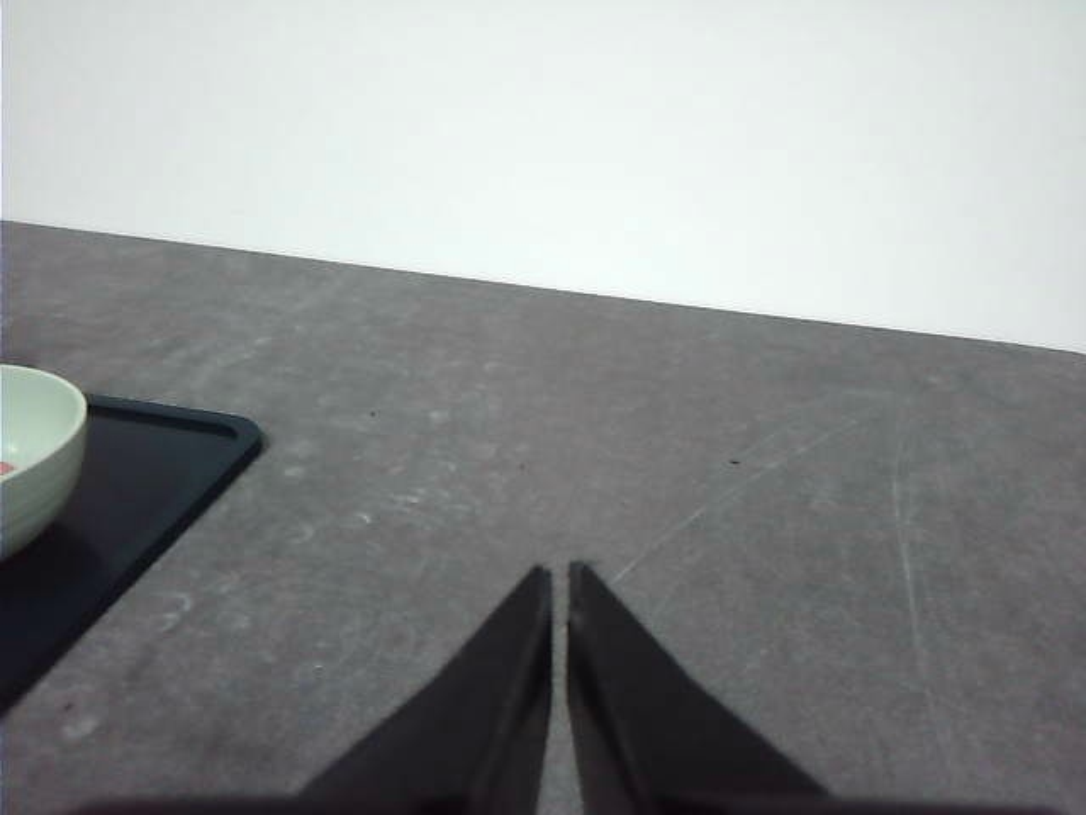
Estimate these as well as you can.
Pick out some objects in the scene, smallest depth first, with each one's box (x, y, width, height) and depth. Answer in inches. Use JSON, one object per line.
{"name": "light green bowl", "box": [0, 365, 87, 195], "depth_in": 13.7}
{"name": "black tray", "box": [0, 396, 261, 317], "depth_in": 15.6}

